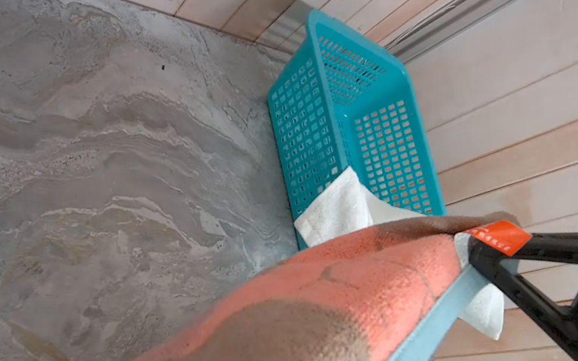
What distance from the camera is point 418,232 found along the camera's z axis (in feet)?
0.784

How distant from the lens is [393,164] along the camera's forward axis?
64.2 cm

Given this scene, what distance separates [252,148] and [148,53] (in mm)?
146

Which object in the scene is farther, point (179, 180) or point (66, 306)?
point (179, 180)

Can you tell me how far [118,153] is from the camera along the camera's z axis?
34.9 centimetres

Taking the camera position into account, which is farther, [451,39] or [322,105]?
[451,39]

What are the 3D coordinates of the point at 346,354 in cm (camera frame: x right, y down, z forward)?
(1.7, 5.0, 12.0)

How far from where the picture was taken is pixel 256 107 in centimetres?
51.5

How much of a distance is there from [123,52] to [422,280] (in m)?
0.334

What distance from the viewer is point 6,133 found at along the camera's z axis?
28.6 centimetres

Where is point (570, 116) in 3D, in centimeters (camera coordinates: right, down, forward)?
(40.6, -8.2, 63.1)

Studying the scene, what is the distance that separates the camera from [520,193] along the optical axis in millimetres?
668

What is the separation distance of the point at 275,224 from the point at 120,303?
0.208 metres

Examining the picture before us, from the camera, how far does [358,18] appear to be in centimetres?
63.4

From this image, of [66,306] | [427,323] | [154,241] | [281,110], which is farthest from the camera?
[281,110]

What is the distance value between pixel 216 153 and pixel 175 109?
59 millimetres

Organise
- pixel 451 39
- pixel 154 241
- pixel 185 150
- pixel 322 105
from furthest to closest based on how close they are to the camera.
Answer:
pixel 451 39 → pixel 322 105 → pixel 185 150 → pixel 154 241

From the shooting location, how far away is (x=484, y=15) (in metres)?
0.680

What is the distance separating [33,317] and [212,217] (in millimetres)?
184

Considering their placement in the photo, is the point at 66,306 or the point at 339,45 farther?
the point at 339,45

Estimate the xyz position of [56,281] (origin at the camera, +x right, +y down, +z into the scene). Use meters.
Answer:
(-0.168, 0.068, 0.276)

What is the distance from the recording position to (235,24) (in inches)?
21.04

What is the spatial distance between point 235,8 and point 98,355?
0.390m
